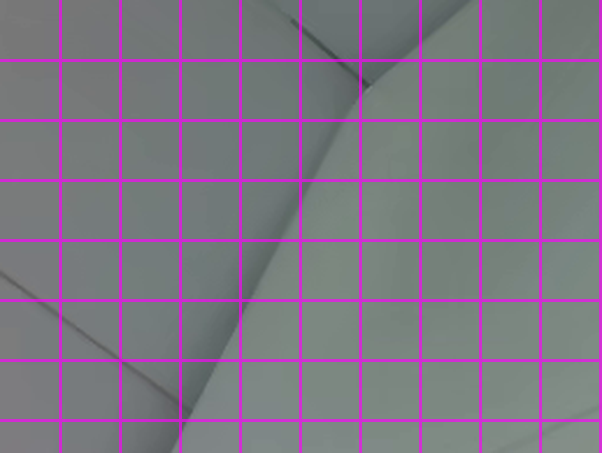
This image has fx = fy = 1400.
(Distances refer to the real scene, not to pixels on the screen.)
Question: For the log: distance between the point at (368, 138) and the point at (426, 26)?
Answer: approximately 12 cm

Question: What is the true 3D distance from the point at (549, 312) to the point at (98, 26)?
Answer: approximately 65 cm

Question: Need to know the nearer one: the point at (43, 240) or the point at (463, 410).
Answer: the point at (463, 410)

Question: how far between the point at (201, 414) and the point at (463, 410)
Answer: approximately 44 cm

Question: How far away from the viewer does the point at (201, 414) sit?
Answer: approximately 109 cm

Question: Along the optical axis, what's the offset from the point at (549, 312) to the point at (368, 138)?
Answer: approximately 55 cm

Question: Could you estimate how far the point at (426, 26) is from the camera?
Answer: approximately 126 cm

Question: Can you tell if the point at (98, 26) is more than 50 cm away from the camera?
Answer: yes

